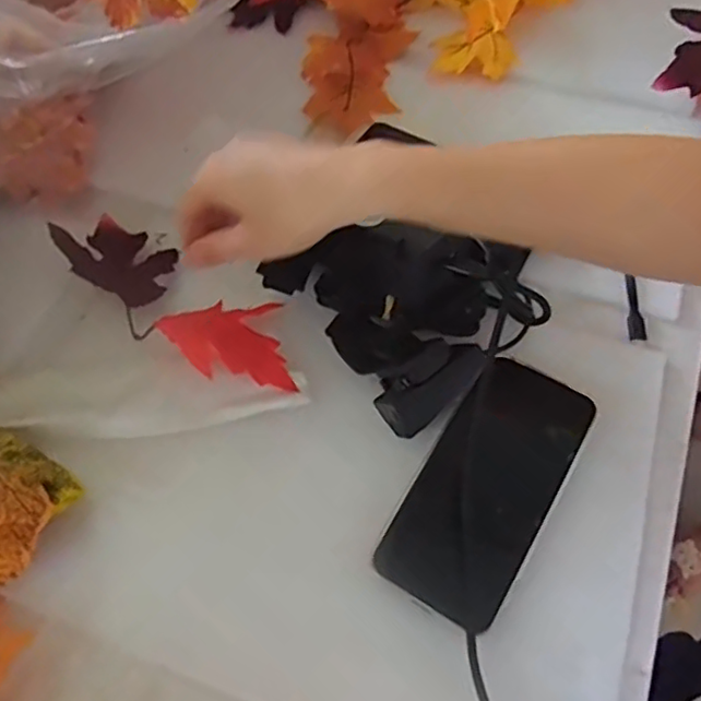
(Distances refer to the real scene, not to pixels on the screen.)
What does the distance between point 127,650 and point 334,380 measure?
0.632ft

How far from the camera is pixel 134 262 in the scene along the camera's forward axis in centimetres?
46.9

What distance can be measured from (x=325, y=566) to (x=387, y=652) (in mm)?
55

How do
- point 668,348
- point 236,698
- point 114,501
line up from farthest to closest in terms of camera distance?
point 668,348, point 114,501, point 236,698

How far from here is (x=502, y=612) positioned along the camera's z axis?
1.163 feet

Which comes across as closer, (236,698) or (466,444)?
(236,698)

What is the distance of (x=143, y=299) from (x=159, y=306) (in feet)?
0.039

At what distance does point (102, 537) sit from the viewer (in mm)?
384

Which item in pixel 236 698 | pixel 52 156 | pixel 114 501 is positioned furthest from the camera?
pixel 52 156

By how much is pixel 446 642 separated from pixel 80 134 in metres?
0.455

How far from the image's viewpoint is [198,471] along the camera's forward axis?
0.399m

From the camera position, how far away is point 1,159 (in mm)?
500

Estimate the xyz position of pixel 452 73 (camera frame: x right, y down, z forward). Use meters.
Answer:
(0.090, -0.243, 0.577)

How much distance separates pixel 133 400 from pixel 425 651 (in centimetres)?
23.2

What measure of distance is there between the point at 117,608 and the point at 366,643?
0.139 meters

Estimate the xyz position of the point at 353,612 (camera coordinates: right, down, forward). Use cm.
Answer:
(0.1, 14.1, 35.5)

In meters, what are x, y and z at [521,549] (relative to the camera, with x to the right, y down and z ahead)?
(0.096, 0.112, 0.370)

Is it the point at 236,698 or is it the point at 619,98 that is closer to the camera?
the point at 236,698

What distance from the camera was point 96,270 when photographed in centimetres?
45.7

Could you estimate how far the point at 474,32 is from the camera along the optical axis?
0.597m

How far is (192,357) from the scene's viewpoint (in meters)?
0.400

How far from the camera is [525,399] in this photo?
1.327ft

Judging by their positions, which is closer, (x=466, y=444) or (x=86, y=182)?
(x=466, y=444)
